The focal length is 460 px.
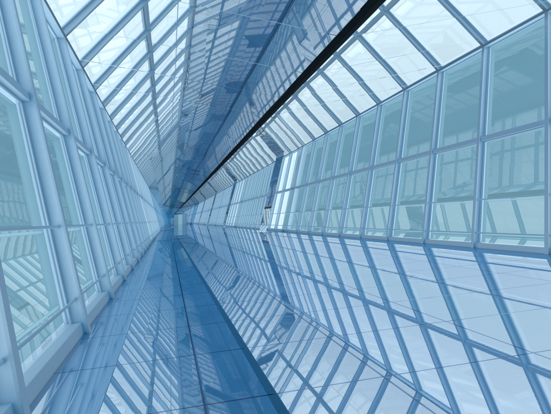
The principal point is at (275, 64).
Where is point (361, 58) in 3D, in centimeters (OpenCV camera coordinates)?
(171, -12, 903)

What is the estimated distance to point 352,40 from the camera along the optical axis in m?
7.62

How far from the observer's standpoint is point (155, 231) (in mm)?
23239

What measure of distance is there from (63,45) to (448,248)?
891cm

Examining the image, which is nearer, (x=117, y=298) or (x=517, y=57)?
(x=117, y=298)

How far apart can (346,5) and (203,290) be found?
4.33 metres

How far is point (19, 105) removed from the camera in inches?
2051

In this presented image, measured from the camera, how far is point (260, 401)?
7.76 feet

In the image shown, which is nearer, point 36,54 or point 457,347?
point 457,347

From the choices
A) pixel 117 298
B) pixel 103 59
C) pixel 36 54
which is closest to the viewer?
pixel 117 298

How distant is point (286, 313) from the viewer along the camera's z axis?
14.4 feet

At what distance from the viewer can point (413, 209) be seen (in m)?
35.1

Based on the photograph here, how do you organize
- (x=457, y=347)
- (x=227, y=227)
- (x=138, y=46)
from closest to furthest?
1. (x=457, y=347)
2. (x=138, y=46)
3. (x=227, y=227)

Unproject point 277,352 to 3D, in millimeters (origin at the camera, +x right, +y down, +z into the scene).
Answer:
(17, 2006, 3185)

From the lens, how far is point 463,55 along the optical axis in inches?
456

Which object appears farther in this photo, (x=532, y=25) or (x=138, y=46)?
(x=532, y=25)

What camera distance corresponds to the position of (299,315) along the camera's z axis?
427 cm

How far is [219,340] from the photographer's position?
3.58m

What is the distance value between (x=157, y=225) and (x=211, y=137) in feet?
30.0

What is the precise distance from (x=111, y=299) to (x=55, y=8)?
15.3 feet

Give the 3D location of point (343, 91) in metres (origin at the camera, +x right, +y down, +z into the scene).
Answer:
(1.79, 0.71, 12.11)

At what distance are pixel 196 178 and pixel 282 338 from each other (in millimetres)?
30419

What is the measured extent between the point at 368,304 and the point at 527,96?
48411 mm
